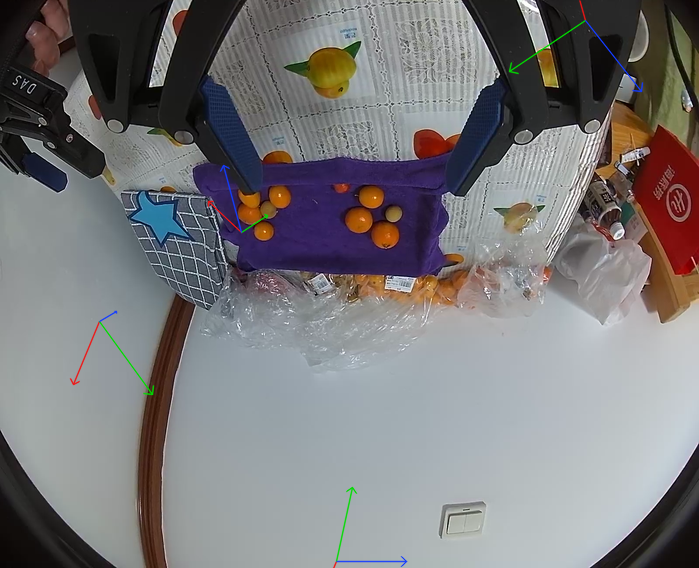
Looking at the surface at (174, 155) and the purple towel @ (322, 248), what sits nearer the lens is the surface at (174, 155).
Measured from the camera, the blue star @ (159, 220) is 433 millimetres away.
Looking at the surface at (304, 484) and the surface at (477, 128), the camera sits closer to the surface at (477, 128).
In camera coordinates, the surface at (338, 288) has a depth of 534 millimetres.
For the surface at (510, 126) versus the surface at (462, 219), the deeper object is the surface at (462, 219).
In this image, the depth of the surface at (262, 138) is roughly 314 millimetres.
